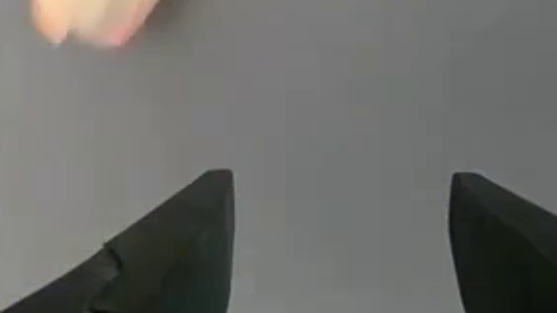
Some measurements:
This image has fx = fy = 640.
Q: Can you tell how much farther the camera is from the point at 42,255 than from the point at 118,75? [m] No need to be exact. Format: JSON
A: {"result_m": 0.04}
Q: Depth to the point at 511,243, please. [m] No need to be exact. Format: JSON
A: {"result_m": 0.08}
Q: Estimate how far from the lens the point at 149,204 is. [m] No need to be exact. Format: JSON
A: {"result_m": 0.17}
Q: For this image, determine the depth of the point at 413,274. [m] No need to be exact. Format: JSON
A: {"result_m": 0.15}
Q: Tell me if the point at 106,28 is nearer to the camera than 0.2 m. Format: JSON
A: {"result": true}
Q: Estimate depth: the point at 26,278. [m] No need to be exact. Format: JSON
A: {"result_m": 0.21}
